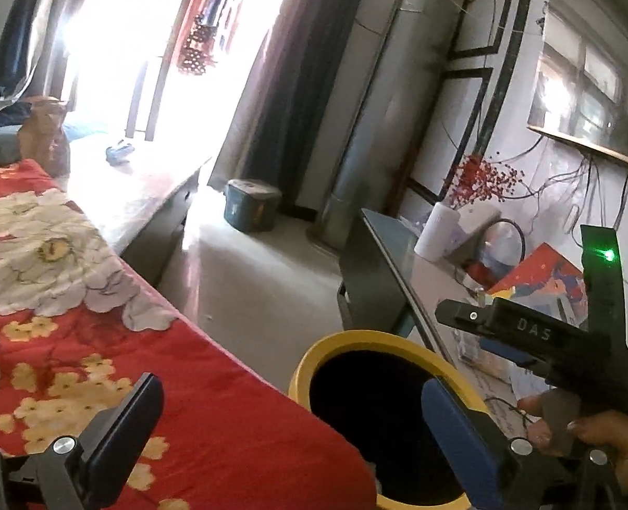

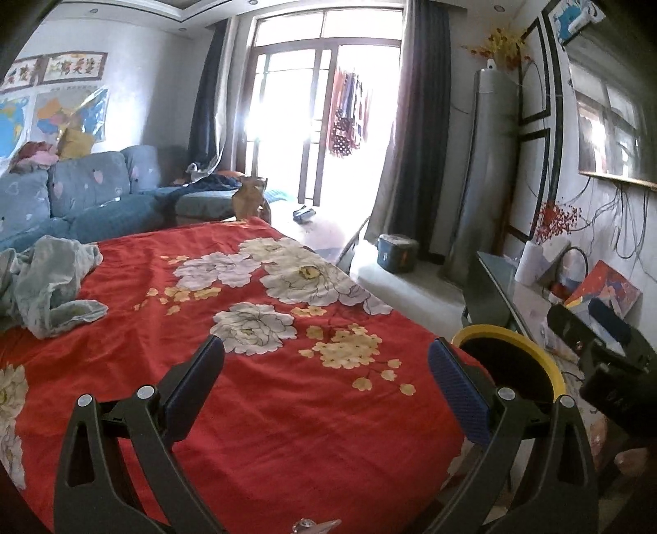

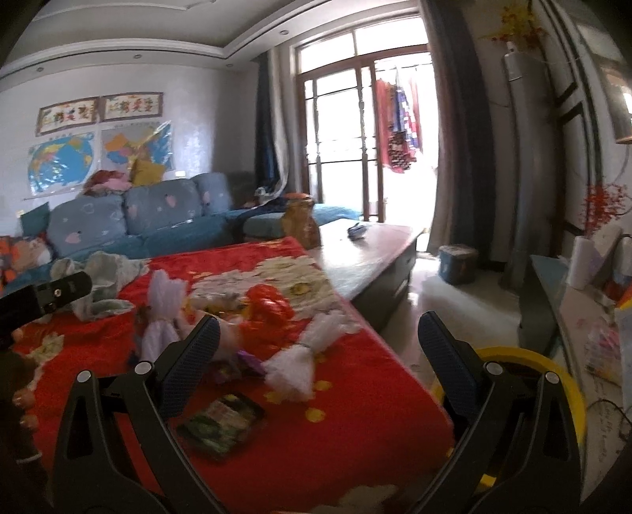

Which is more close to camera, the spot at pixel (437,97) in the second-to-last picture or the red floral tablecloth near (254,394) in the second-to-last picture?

red floral tablecloth near (254,394) in the second-to-last picture

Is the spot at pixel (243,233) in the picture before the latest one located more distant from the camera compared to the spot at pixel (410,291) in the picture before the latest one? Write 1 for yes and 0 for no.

0

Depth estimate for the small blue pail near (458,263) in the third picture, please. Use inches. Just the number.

61

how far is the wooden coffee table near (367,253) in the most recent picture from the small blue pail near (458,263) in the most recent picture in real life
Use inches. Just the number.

35

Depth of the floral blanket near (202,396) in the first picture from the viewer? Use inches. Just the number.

7

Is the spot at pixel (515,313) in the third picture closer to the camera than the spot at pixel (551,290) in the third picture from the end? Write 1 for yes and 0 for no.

0

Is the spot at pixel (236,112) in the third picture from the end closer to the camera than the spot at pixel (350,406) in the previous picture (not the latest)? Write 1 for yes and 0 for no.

0

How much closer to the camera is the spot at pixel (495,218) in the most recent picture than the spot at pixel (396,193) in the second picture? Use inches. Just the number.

16

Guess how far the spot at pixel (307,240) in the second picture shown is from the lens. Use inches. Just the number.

44

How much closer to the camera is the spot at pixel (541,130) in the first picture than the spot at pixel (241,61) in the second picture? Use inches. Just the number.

48

